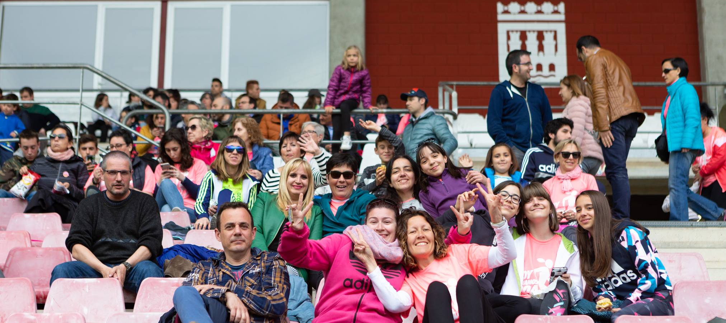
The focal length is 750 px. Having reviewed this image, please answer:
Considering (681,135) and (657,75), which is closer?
(681,135)

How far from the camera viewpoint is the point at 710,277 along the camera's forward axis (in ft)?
17.3

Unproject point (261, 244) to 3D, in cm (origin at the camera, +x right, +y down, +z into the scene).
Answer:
(-63, 52, 472)

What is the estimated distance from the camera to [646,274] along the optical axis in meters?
4.02

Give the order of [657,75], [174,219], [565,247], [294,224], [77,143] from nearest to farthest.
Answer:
1. [294,224]
2. [565,247]
3. [174,219]
4. [77,143]
5. [657,75]

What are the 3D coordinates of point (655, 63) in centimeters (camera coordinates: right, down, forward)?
(446, -150, 1146)

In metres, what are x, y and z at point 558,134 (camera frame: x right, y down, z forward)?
(1.68, -0.24, 6.48)

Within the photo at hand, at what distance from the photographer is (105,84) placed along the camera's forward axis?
38.0 ft

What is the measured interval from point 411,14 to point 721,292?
821 cm

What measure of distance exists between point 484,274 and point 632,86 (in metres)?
2.92

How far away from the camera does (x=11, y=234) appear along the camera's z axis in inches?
207

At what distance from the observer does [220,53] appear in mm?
11961

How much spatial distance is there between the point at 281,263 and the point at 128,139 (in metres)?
3.60

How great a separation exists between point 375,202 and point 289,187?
975mm

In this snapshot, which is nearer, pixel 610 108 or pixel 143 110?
pixel 610 108

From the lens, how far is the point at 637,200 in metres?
10.9

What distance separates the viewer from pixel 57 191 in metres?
6.28

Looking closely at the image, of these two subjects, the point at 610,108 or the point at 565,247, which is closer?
the point at 565,247

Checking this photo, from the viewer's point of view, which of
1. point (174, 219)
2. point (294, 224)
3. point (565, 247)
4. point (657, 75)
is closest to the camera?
point (294, 224)

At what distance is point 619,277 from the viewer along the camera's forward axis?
13.5ft

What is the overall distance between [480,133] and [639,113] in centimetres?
404

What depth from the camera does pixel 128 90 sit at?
8102 millimetres

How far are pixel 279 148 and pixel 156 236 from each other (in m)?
2.05
